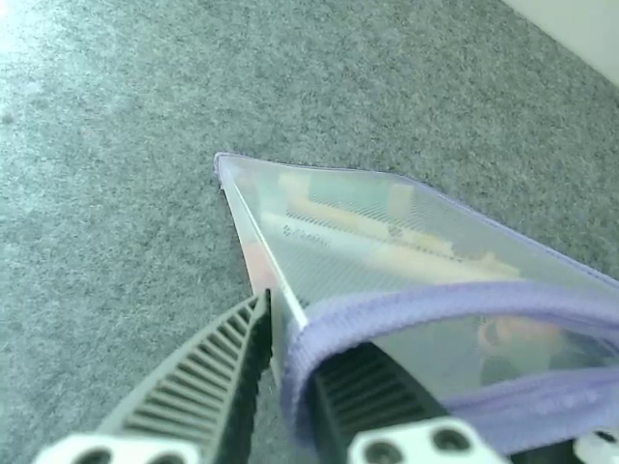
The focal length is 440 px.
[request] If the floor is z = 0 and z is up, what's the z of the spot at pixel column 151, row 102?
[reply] Around 0.000 m.
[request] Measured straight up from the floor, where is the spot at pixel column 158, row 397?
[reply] Around 0.174 m.
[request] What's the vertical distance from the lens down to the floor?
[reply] Around 0.273 m.
